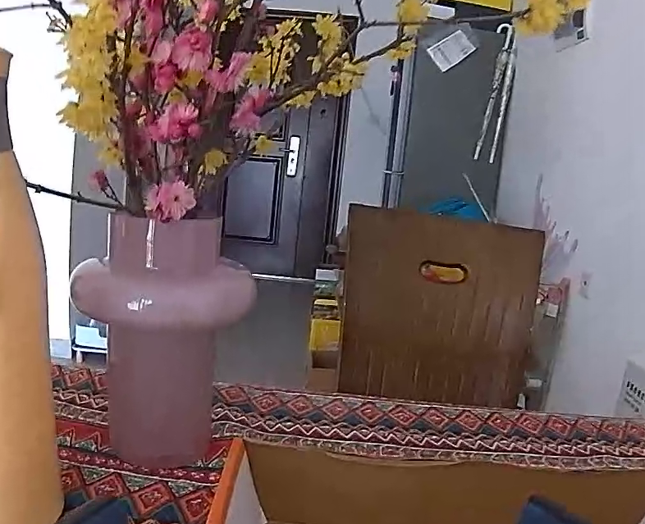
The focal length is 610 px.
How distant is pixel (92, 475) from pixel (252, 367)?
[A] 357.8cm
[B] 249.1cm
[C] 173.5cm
B
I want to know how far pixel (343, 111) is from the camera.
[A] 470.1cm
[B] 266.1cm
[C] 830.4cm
A
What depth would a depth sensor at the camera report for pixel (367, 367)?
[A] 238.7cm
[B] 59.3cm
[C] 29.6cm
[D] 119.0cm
D
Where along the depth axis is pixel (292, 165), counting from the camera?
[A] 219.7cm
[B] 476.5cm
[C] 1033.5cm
B
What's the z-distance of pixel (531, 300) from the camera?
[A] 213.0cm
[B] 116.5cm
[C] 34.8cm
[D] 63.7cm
B
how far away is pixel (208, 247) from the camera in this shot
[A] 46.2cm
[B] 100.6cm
A
